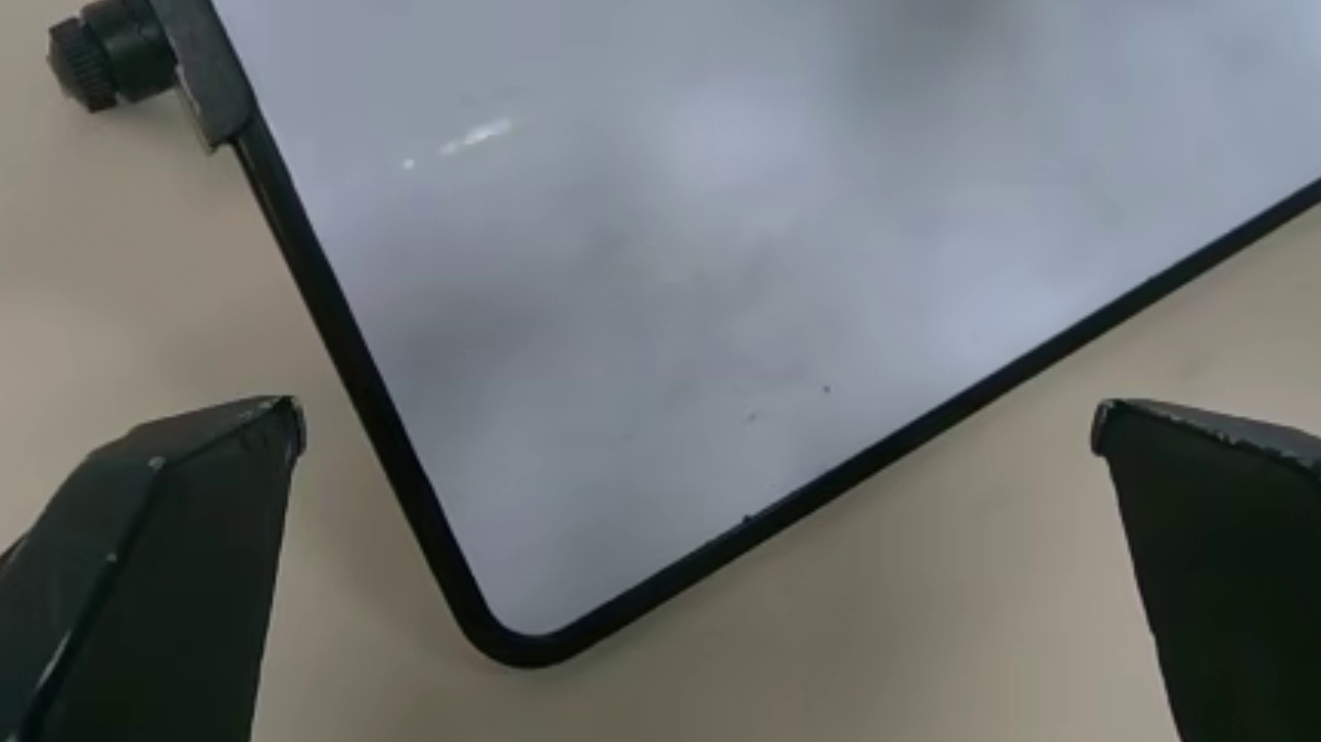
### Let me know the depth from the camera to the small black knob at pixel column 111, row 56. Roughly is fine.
Around 6 inches.

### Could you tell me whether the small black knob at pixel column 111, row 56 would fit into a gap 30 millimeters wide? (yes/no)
Yes

